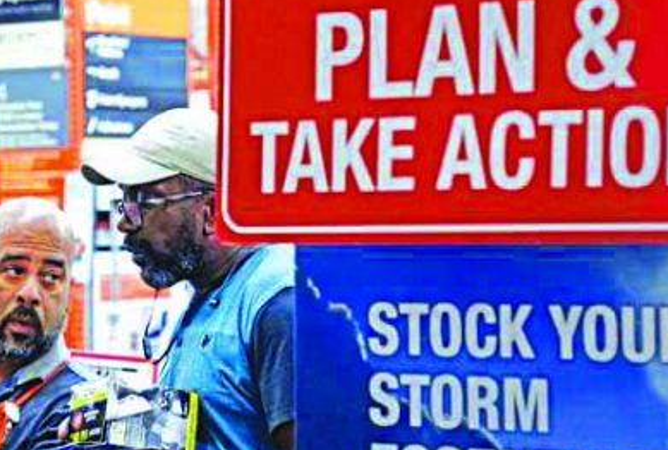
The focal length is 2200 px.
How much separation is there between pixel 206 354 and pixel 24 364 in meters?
0.60

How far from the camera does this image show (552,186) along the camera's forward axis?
196 cm

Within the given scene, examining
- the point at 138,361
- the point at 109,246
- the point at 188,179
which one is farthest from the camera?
the point at 109,246

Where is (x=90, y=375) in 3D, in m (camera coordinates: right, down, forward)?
(-0.45, 0.28, 4.05)

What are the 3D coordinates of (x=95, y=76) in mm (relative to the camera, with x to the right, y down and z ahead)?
(-1067, -664, 9811)

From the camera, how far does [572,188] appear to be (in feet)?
6.39

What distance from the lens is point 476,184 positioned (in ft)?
6.54

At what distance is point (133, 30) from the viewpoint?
32.8ft

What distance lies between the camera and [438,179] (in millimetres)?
2016

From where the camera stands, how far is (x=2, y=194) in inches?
395

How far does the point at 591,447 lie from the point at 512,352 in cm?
11

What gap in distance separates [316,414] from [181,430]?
0.70m

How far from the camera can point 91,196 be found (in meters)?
9.80

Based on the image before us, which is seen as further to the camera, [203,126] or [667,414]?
[203,126]

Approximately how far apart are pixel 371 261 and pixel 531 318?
0.56ft

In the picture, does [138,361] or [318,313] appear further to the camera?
[138,361]

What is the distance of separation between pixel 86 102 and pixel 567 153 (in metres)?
7.95

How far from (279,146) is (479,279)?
24 centimetres

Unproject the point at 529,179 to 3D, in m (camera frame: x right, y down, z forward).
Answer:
(0.17, -0.04, 1.97)

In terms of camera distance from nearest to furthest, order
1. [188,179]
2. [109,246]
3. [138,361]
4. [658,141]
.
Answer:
[658,141] → [188,179] → [138,361] → [109,246]

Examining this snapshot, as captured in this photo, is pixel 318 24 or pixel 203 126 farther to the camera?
pixel 203 126

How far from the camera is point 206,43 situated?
10954mm

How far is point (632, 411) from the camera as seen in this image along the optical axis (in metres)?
1.94
